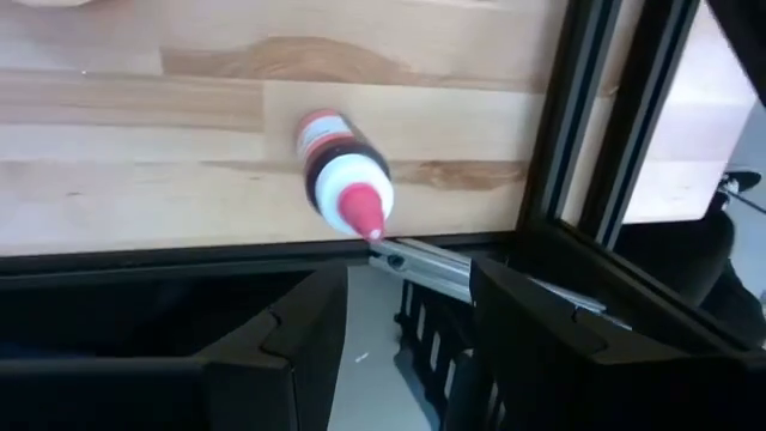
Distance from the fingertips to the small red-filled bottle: 2 inches.
